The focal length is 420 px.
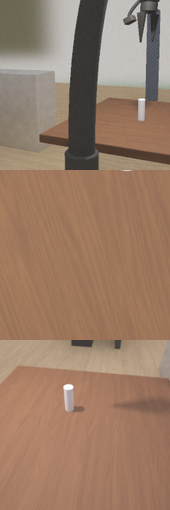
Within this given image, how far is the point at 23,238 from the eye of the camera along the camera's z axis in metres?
0.420

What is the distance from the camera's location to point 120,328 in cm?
45.1

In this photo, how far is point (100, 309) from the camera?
44.4cm

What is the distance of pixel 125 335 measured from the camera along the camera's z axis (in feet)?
1.488

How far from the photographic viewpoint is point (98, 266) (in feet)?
1.387

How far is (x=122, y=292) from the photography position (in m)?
0.432

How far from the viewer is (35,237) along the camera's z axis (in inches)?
16.45
